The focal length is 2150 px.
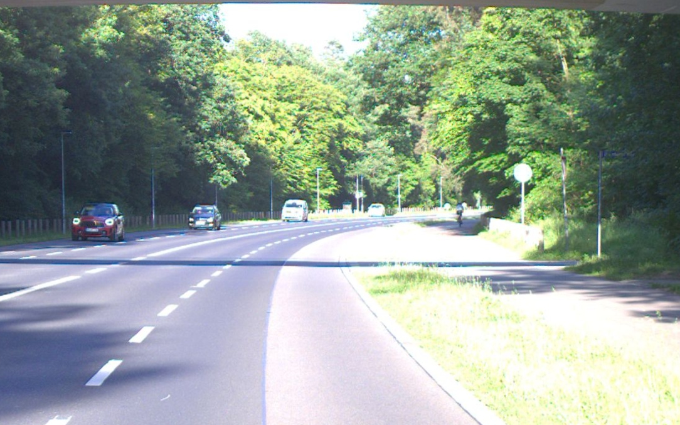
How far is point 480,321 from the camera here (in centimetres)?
2756

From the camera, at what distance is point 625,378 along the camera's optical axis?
17.3m

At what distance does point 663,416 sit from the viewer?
48.2 feet

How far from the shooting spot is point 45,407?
53.0 feet

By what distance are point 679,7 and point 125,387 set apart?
25.5m

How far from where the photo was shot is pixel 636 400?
15.9 metres

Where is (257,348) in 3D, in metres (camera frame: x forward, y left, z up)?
(23.03, 0.89, -1.45)

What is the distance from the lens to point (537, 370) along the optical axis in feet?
63.8

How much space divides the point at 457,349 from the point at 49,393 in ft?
21.9

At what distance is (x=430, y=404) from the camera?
672 inches

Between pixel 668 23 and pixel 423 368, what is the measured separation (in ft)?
84.8

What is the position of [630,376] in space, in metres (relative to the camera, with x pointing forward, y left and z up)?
(18.04, -2.42, -1.36)

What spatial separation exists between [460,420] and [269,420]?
1424 mm

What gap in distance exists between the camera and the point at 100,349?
2265cm

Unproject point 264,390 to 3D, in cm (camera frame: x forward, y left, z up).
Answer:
(1781, 63, -147)

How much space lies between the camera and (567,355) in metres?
20.7

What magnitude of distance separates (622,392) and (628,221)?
52.9m
